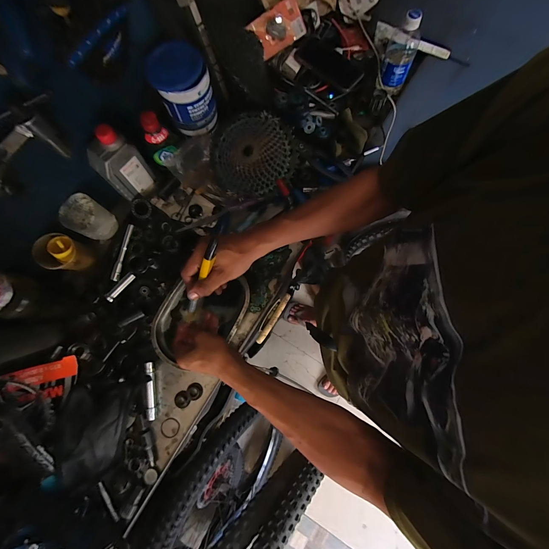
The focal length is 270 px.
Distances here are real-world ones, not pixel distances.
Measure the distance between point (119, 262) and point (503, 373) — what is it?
0.621m

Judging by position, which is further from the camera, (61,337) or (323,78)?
(323,78)

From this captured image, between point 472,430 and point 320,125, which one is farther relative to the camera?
point 320,125

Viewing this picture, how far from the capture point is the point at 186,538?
1.091 metres

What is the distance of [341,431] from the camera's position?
36.6cm

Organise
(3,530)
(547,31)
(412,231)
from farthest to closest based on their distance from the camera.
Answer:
(547,31) > (3,530) > (412,231)

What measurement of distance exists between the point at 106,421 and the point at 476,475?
0.549 meters

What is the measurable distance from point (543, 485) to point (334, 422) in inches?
9.60

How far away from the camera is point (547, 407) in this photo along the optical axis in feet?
0.519

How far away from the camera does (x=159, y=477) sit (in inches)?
20.02

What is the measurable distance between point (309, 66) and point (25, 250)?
719 mm

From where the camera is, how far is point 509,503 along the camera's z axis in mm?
172

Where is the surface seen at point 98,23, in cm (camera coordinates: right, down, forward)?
(-23.7, -33.8, 36.0)

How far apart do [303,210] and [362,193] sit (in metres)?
0.091

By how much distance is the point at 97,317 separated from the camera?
56.4 centimetres

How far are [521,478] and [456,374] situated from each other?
0.065 meters

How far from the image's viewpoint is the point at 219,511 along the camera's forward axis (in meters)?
0.991

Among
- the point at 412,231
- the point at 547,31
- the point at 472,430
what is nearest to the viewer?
the point at 472,430

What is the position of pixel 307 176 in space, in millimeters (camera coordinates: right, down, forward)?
(72, -218, 605)

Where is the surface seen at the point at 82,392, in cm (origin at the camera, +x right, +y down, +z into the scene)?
(-36.9, 22.7, 52.3)

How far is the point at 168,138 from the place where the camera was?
55.7 cm

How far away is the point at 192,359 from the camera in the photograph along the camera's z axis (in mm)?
431
